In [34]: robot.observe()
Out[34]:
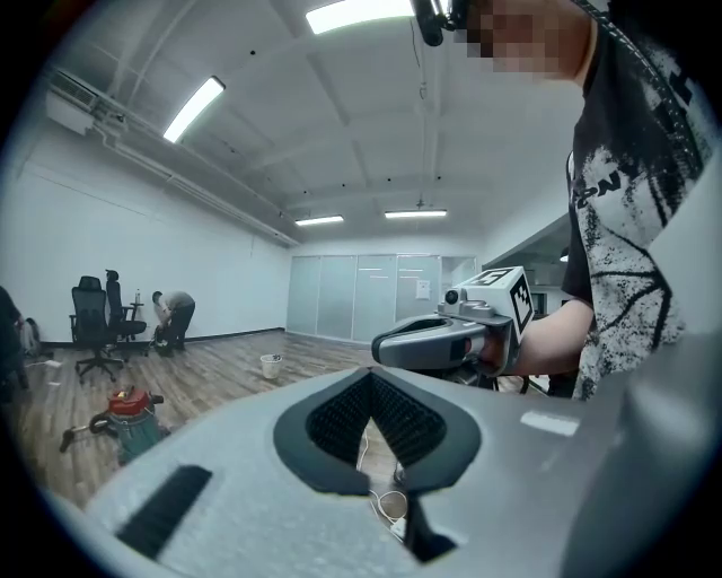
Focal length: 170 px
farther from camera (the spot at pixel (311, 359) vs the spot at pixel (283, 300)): The spot at pixel (283, 300).
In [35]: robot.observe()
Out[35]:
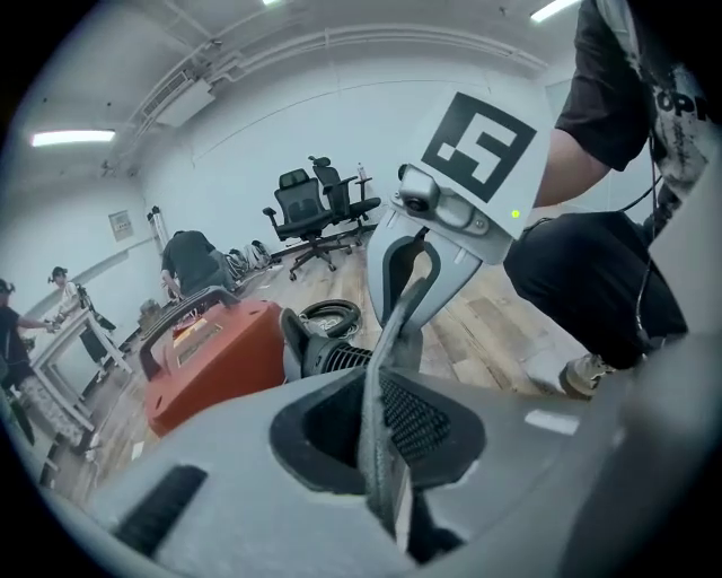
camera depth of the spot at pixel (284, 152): 1.93 m.
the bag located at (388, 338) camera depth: 0.15 m.
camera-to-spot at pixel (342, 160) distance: 2.06 m.
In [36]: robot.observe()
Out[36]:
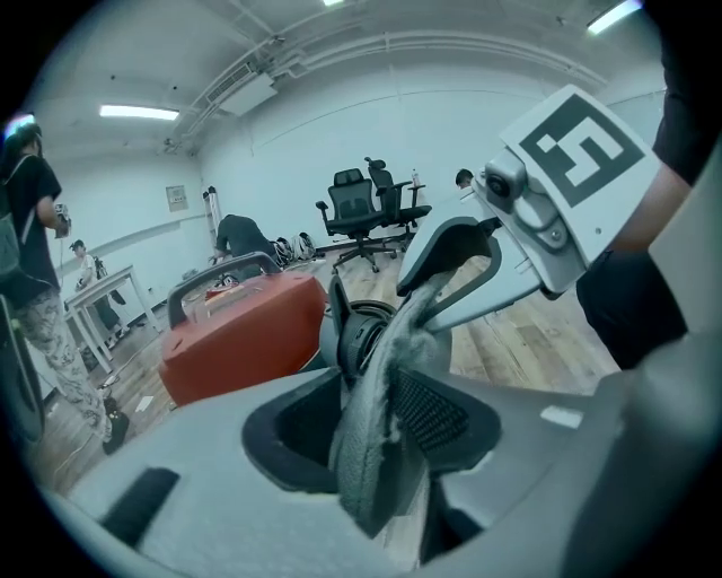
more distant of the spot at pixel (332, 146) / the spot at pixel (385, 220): The spot at pixel (332, 146).
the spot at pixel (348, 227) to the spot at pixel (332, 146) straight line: 1.80 m.
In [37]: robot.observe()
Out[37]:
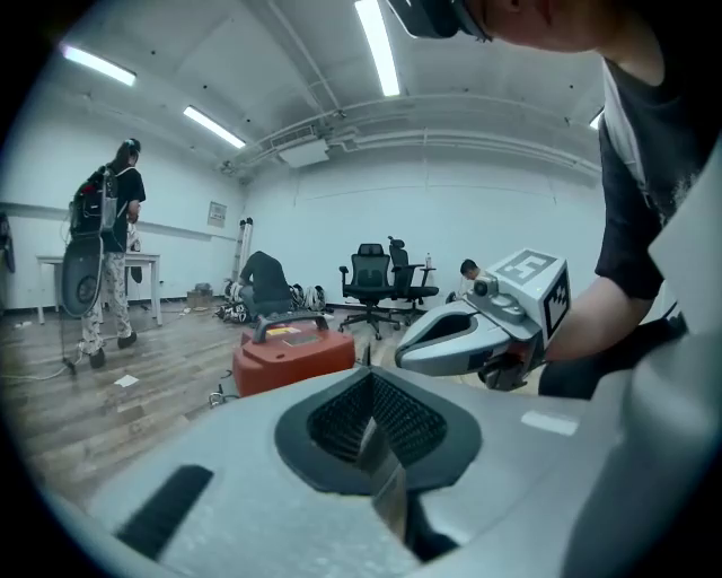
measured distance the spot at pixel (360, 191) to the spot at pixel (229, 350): 3.04 m.
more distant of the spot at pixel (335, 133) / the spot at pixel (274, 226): The spot at pixel (274, 226).
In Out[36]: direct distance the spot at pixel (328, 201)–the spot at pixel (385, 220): 1.39 m.
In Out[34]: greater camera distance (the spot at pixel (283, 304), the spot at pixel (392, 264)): The spot at pixel (283, 304).
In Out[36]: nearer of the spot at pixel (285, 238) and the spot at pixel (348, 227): The spot at pixel (348, 227).
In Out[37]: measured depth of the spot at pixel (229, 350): 1.03 m.
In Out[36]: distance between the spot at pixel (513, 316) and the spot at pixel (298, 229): 3.04 m.
